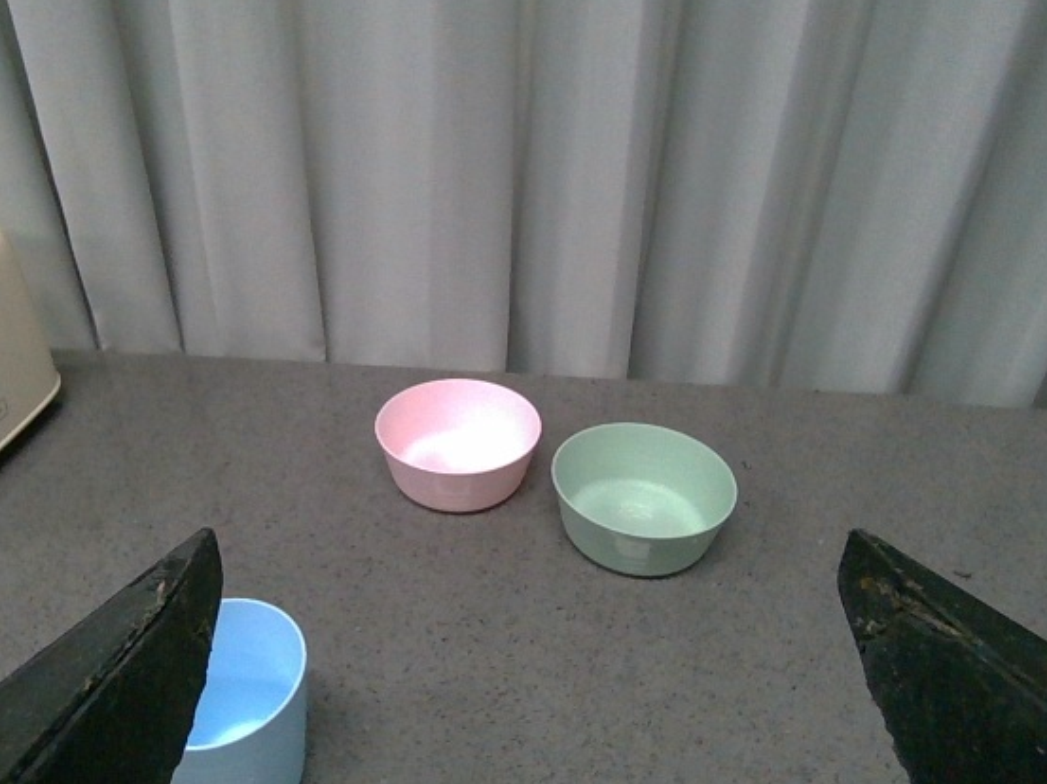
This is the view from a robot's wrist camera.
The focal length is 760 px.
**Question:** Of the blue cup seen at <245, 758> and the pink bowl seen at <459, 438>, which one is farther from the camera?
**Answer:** It would be the pink bowl.

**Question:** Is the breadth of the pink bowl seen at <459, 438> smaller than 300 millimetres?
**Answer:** yes

